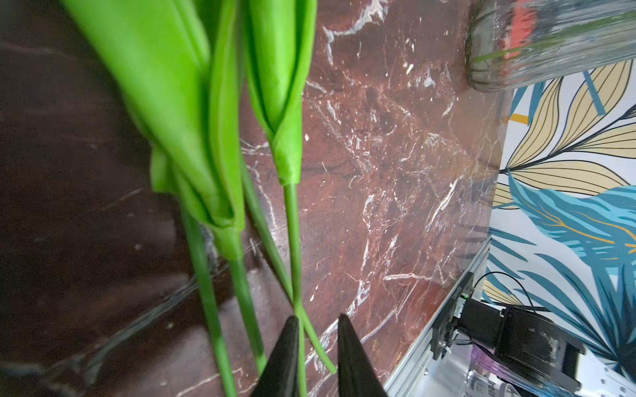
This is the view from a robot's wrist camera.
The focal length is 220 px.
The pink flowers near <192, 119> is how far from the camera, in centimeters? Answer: 5.4 cm
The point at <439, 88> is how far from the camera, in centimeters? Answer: 22.2 cm
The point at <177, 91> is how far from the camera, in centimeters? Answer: 5.0 cm
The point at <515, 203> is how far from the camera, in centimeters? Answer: 57.8 cm
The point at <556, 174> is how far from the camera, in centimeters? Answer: 51.4 cm
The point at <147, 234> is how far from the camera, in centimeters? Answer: 7.7 cm
